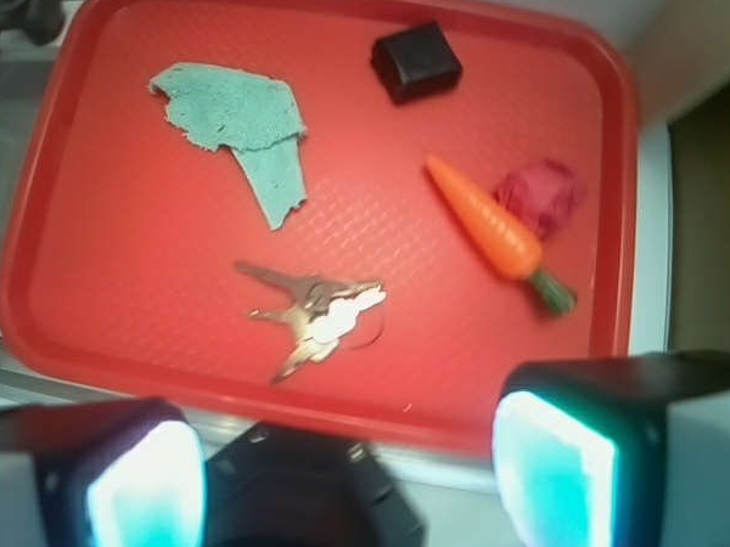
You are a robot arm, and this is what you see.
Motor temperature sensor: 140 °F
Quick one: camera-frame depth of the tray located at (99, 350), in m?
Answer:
0.248m
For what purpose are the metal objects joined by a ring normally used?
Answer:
Keys are normally used to open and close locks.
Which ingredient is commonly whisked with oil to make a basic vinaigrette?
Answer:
Vinegar
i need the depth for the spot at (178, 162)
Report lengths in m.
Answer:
0.267m
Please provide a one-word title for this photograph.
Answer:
Assortment
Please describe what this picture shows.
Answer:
A red tray holds a torn piece of teal cloth, a small black block, an orange carrot, a crumpled pink item and a bunch of keys, with parts of a gripper visible at the lower edge.
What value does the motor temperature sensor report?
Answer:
140 °F
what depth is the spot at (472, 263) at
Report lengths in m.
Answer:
0.268m
